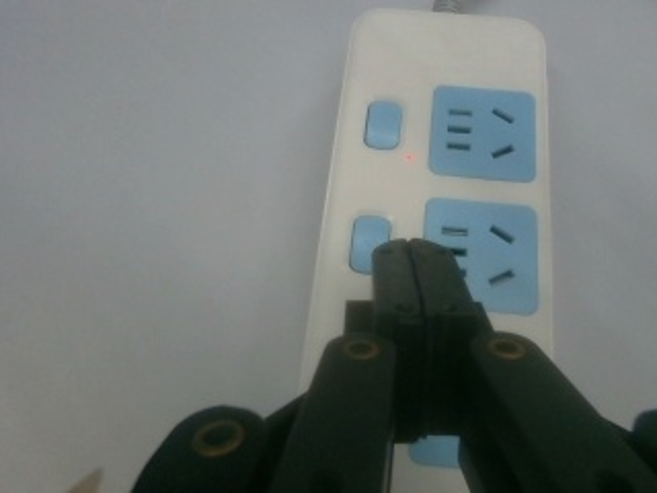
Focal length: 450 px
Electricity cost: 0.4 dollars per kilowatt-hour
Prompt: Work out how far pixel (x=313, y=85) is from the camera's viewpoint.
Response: 0.188 m

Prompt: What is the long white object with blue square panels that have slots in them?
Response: A power strip

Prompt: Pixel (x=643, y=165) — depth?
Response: 0.166 m

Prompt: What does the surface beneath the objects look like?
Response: It is a plain, pale greyish surface.

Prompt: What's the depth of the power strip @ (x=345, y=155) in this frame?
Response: 0.147 m

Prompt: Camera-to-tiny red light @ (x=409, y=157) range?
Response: 0.144 m

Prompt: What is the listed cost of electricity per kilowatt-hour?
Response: The listed cost is 0.4 dollars per kilowatt-hour.

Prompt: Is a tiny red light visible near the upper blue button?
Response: Yes, a tiny red light is visible near the upper blue button.

